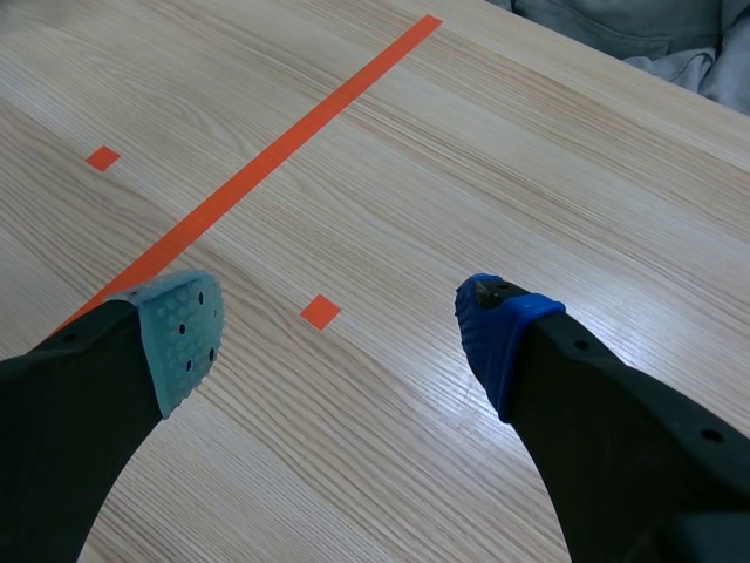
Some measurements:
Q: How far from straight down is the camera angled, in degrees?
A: 29°.
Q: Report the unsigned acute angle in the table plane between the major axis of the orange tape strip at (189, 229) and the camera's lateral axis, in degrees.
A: 53°.
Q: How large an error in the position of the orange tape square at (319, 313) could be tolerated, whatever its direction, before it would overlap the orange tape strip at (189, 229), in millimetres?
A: 98 mm.
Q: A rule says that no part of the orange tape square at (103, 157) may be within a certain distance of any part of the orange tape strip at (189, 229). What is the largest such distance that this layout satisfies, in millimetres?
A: 80 mm.
